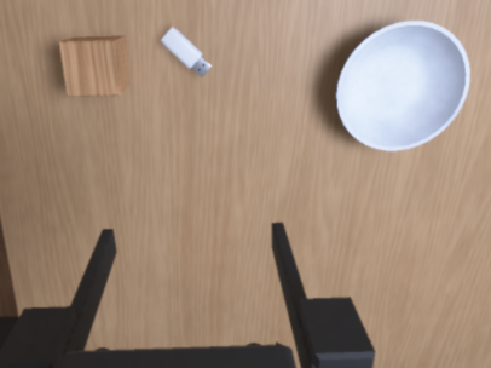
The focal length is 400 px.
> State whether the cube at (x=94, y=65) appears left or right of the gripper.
left
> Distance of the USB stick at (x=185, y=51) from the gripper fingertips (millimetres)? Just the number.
190
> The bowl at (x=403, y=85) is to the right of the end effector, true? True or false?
True.
